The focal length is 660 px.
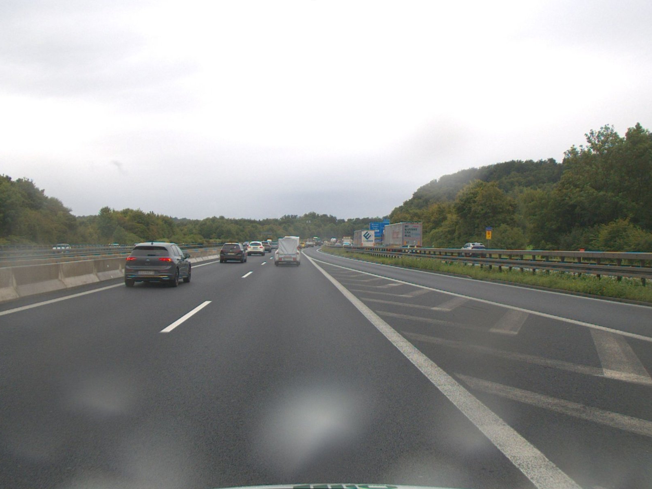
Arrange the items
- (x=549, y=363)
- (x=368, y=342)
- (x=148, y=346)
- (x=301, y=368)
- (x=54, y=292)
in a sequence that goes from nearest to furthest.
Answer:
(x=301, y=368), (x=549, y=363), (x=148, y=346), (x=368, y=342), (x=54, y=292)

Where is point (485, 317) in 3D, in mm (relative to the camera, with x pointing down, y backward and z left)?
(1491, -14173, -3417)

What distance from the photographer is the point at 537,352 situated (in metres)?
9.65

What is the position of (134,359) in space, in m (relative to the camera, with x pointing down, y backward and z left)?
(1.43, -8.54, 2.50)

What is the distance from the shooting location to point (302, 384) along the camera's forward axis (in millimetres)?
7229

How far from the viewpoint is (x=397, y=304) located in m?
16.9

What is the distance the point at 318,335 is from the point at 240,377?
351cm

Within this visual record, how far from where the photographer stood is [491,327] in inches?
491

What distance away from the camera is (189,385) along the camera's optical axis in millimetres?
7152

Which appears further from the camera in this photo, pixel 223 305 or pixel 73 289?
pixel 73 289

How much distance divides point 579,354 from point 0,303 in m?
12.9

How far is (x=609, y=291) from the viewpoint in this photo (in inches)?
805

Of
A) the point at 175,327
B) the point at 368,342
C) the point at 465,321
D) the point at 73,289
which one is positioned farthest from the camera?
the point at 73,289

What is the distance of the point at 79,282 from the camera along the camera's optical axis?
70.4ft

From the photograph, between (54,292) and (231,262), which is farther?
(231,262)

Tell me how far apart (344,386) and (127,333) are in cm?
514

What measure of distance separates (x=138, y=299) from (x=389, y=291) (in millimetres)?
8172

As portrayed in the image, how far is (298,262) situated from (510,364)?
118ft

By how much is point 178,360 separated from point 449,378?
3.46 m

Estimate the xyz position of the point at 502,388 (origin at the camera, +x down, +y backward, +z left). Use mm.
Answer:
(1446, -7000, -1866)

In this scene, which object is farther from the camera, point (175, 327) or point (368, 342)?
point (175, 327)

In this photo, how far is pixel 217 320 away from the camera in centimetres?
1284

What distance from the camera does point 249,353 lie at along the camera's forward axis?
29.9 ft
